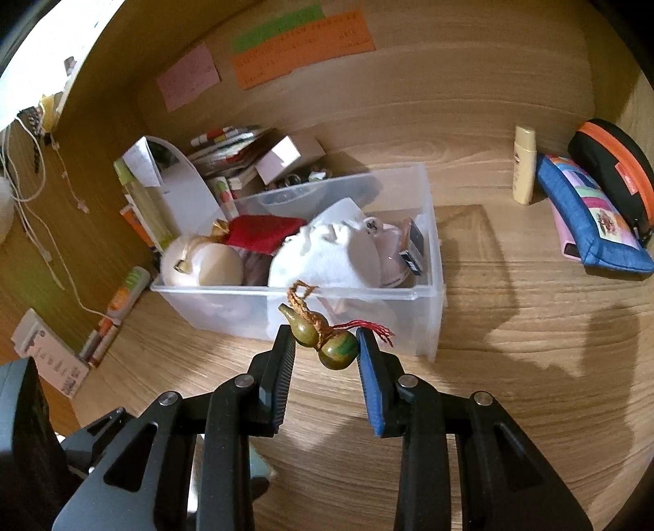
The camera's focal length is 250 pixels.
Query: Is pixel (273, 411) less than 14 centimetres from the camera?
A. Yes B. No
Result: A
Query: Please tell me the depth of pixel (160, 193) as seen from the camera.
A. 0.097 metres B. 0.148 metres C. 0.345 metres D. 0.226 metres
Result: C
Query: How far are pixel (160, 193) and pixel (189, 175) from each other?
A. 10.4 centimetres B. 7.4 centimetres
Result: A
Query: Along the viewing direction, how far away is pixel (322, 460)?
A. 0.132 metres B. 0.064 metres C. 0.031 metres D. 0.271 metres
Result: A
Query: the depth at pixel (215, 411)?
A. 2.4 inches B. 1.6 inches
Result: A
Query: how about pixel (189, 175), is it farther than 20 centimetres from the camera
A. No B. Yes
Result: B
